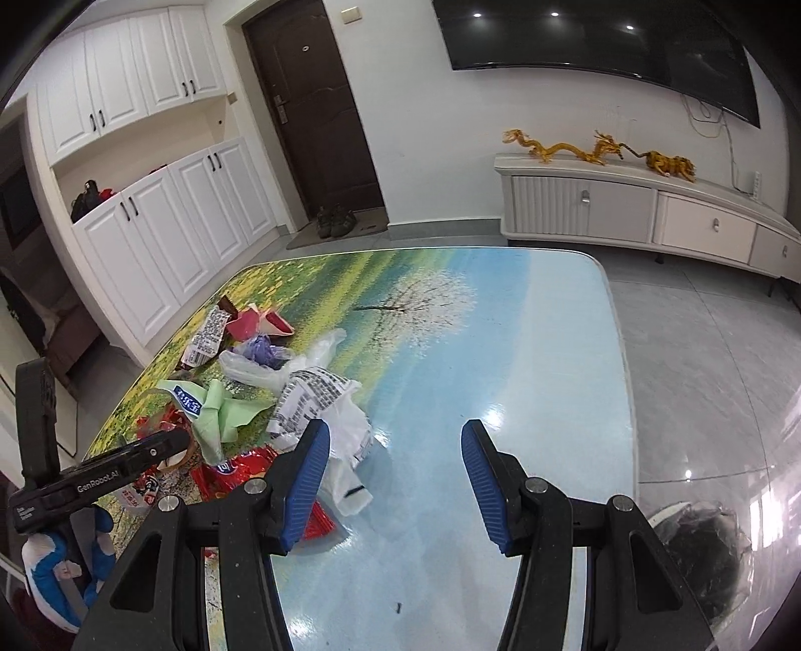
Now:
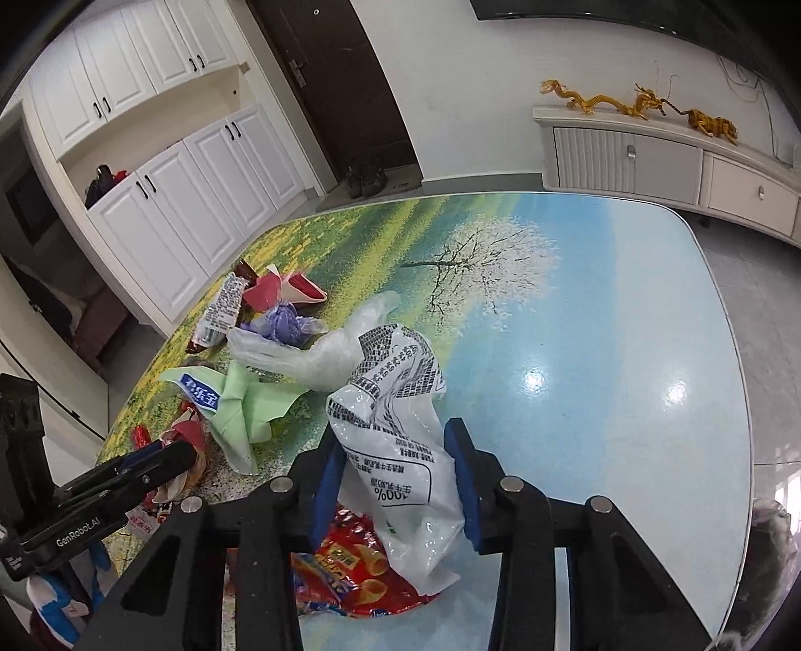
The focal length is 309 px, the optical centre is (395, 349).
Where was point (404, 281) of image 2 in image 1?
[354, 321]
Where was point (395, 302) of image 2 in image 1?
[342, 336]
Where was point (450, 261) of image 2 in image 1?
[391, 306]
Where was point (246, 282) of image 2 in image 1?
[228, 315]
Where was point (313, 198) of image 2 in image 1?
[285, 235]
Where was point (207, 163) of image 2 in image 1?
[187, 191]
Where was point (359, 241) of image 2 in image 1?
[322, 287]
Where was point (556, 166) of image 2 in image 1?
[513, 212]
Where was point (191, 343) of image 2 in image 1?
[180, 363]
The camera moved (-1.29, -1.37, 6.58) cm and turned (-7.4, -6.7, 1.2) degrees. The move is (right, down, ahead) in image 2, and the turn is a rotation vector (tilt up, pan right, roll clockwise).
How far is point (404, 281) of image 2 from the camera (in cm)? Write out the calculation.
Same point in image 1: (354, 321)
Lens distortion: small
Without the rotation = (354, 321) rotated by (7.4, 6.7, -1.2) degrees = (389, 281)
Shift in x = 389 − 404 = -15 px
Pixels from centre = 389 − 395 = -6 px
Depth = (focal length × move right − pixels from centre × move ahead) ÷ shift = (309 × (-1.29) − (-6) × 6.58) ÷ (-15) = (-398.61 − (-39.48)) ÷ (-15) = -359.13 ÷ (-15) = 23.9 cm
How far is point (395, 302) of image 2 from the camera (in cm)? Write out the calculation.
Same point in image 1: (342, 336)
Lens distortion: small
Without the rotation = (342, 336) rotated by (7.4, 6.7, -1.2) degrees = (378, 297)
Shift in x = 378 − 395 = -17 px
Pixels from centre = 378 − 395 = -17 px
Depth = (focal length × move right − pixels from centre × move ahead) ÷ shift = (309 × (-1.29) − (-17) × 6.58) ÷ (-17) = (-398.61 − (-111.86)) ÷ (-17) = -286.75 ÷ (-17) = 16.9 cm
